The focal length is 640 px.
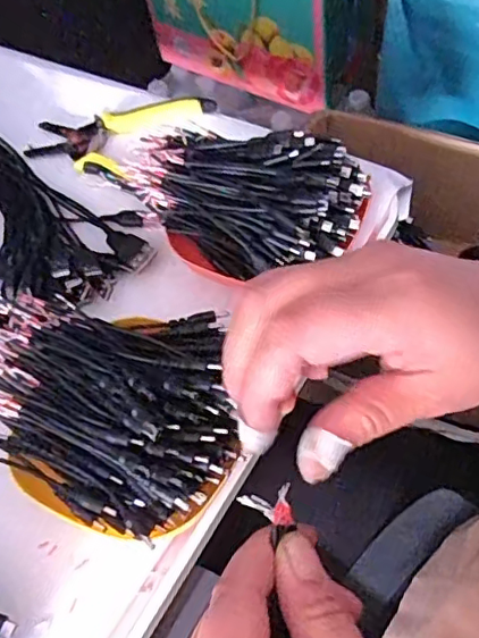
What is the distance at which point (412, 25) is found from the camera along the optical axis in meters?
0.70

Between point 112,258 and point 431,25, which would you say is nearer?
point 112,258

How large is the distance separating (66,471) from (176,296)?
0.15 m

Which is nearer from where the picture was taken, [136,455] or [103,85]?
[136,455]

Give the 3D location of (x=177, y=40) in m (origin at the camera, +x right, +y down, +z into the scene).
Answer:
(-0.094, -0.439, 1.045)

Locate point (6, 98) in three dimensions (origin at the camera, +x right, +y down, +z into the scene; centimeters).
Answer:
(-22.1, -21.0, 64.6)

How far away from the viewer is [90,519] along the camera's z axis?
1.209 feet

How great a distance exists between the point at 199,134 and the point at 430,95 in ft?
1.25

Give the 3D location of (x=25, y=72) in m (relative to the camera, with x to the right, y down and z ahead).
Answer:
(-0.208, -0.242, 0.664)

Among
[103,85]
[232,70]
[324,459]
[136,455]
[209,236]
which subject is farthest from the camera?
[232,70]

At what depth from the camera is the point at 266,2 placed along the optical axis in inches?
35.24

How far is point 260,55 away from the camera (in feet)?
3.19

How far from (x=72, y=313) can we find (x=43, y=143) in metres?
0.24

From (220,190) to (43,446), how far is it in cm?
20.4

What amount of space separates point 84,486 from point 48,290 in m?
0.15

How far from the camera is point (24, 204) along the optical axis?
53.9 centimetres

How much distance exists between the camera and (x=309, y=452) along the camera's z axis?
0.21m

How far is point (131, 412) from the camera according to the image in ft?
1.18

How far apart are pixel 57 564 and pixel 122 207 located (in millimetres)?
281

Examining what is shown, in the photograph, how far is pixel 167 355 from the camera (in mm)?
384

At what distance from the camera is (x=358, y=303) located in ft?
0.66

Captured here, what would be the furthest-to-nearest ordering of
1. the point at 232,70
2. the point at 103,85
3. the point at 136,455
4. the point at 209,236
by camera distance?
the point at 232,70, the point at 103,85, the point at 209,236, the point at 136,455

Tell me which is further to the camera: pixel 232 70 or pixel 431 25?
pixel 232 70
